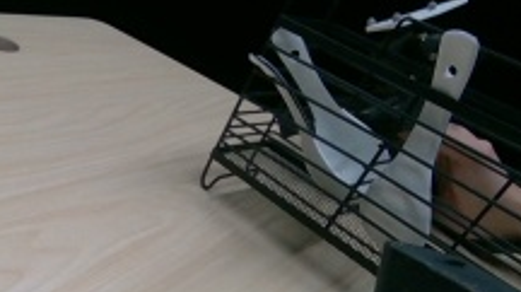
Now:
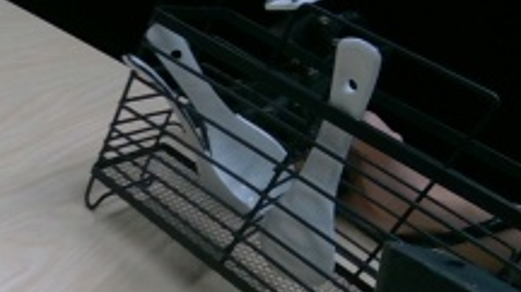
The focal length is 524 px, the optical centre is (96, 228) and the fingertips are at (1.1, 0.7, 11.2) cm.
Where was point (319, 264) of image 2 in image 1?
[417, 225]
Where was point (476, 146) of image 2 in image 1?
out of view
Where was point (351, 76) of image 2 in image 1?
[452, 62]
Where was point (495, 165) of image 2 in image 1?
out of view
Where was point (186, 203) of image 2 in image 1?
[294, 186]
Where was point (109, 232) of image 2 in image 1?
[223, 207]
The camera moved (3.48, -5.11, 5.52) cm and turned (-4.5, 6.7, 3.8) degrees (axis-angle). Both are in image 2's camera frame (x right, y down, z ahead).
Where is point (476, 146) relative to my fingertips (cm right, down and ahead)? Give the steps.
In image 1: out of view, so can't triangulate
Depth ≈ 25.4 cm
Right of the camera ≈ 18.6 cm
Down from the camera ≈ -4.0 cm
From the fingertips = (right, down, depth) − fingertips = (18.6, -4.0, 25.4) − (1.1, 0.7, 11.2) = (17.5, -4.7, 14.2) cm
Between the fingers? no
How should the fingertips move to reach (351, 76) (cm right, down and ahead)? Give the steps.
In image 1: (452, 62)
Lens distortion: small
Without the rotation = (452, 62) rotated by (4.5, -6.7, -3.8) degrees = (365, 8)
Shift in y = 8 − 76 = -68 px
Pixels from centre = 8 − 228 = -220 px
Depth = (focal length × move down − pixels from centre × move ahead) / shift = (524 × (-5.11) − (-220) × 5.52) / (-68) = (-2677.64 − (-1214.4)) / (-68) = -1463.24 / (-68) = 21.5 cm
Right of the camera = (x − centre x) × depth / focal length = (351 − 96) × 21.5 / 524 = 10.5 cm
Down from the camera = (y − centre y) × depth / focal length = (76 − 228) × 21.5 / 524 = -6.2 cm
From the fingertips = (right, down, depth) − fingertips = (10.5, -6.2, 21.5) − (1.1, 0.7, 11.2) = (9.4, -6.9, 10.3) cm
Between the fingers? no
